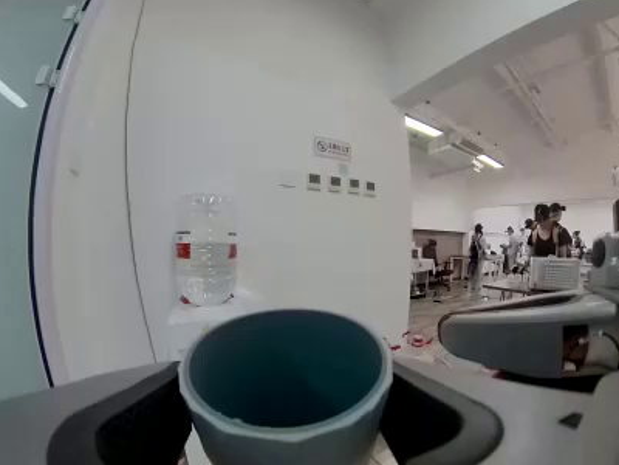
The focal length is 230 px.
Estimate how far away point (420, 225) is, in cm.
478.3
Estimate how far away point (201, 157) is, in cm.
106.0
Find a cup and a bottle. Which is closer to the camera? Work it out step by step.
Cup: pixel (285, 391), depth: about 10.2 cm
Bottle: pixel (206, 237), depth: about 85.2 cm
Compare the depths: 10.2 < 85.2
Closer to the camera: cup
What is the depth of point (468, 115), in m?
3.631
